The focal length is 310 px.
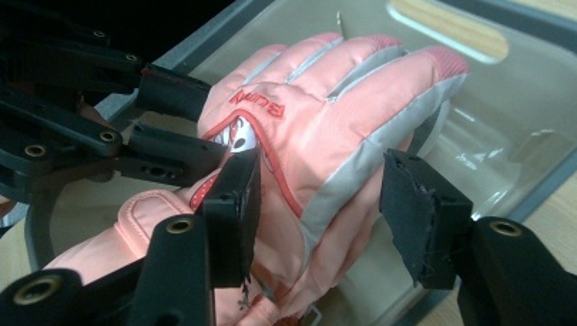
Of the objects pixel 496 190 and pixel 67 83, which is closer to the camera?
pixel 67 83

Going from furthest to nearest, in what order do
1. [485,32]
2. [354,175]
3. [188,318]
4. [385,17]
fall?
[385,17] → [485,32] → [354,175] → [188,318]

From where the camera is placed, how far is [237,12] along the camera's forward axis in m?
0.199

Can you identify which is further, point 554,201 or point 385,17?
point 385,17

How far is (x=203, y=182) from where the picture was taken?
125 mm

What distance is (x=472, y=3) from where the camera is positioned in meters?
0.151

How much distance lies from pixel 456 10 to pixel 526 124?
3.08 inches

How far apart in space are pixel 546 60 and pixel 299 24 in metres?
0.152

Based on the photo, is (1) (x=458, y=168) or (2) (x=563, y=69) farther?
(1) (x=458, y=168)

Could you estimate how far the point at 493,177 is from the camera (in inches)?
7.53

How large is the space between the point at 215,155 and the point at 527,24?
15.2 cm

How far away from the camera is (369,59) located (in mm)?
135

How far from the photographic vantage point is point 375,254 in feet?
0.636

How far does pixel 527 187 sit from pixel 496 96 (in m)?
0.058

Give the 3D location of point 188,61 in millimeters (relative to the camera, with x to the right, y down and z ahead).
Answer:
(-65, -66, 200)

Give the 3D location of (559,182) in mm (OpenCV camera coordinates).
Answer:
(94, 7, 105)

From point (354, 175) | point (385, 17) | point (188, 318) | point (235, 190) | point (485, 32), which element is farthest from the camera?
point (385, 17)

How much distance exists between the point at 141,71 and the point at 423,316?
167mm

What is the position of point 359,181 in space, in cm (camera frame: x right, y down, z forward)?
(2.5, 0.6, 10.7)

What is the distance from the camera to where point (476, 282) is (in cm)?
6.4

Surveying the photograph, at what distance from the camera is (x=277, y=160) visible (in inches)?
4.50

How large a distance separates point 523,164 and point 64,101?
0.259 metres

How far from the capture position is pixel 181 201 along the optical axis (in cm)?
12.8
